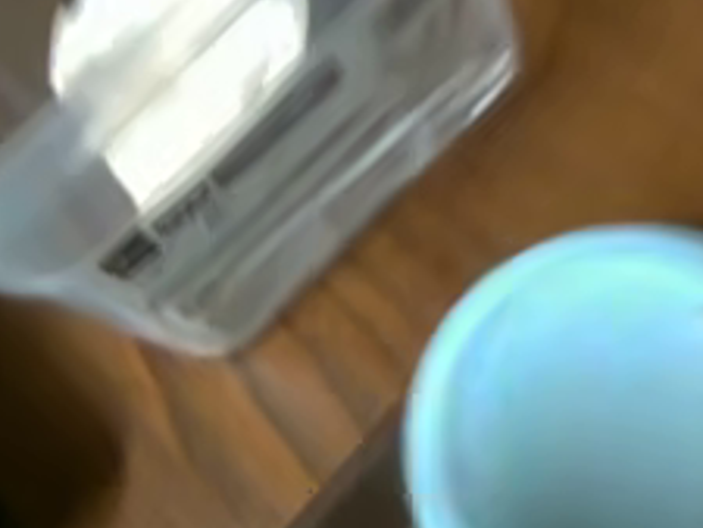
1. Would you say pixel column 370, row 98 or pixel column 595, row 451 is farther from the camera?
pixel column 370, row 98
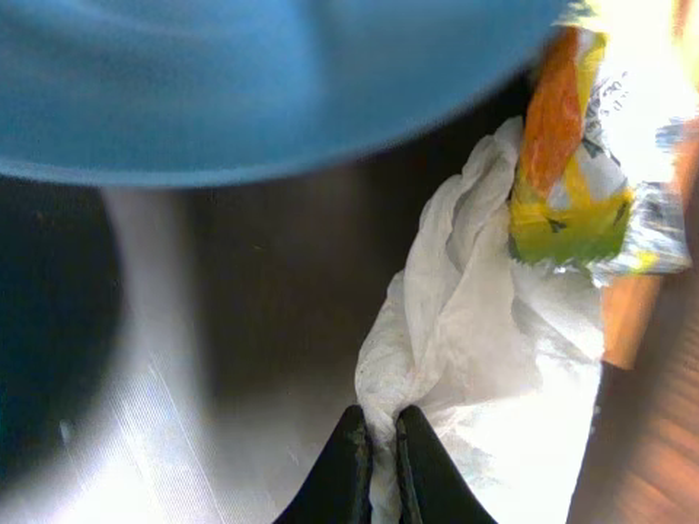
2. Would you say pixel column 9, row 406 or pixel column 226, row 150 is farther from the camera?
pixel column 9, row 406
